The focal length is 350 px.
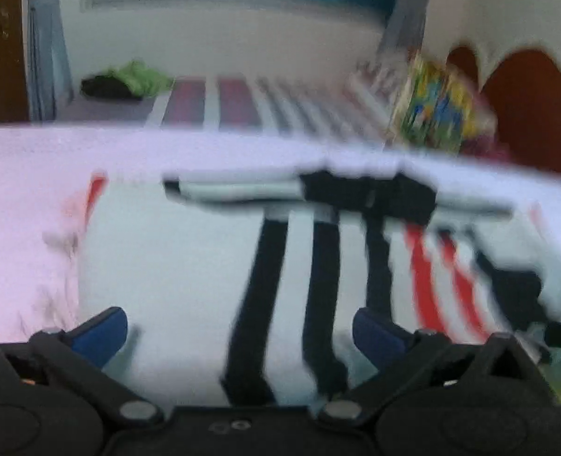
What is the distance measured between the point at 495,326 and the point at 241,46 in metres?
1.681

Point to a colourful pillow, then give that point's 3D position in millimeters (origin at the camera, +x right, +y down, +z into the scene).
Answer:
(437, 107), at (605, -451, 1172)

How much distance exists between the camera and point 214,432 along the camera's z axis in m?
0.054

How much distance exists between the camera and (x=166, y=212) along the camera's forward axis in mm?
226

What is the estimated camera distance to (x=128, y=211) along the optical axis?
21.7 cm

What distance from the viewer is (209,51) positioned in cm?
151.9

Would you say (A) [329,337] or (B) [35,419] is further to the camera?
(A) [329,337]

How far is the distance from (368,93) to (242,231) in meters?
1.427

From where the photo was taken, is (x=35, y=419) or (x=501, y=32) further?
(x=501, y=32)

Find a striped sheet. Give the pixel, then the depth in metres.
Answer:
(251, 102), 1.321 metres

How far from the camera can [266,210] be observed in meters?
0.259

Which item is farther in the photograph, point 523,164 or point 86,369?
point 523,164

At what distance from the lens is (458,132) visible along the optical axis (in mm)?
1158

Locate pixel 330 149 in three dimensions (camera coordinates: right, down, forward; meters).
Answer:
(0.062, -0.093, 0.409)

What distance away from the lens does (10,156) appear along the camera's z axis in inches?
11.49

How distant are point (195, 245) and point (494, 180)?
0.462m

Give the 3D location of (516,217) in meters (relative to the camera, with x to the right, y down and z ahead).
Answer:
(0.273, -0.012, 0.333)

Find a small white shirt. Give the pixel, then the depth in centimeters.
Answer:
(166,265), 19.1 centimeters

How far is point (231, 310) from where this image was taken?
0.575ft

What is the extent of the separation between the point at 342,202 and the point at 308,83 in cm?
154.9

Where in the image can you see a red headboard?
[531,98]
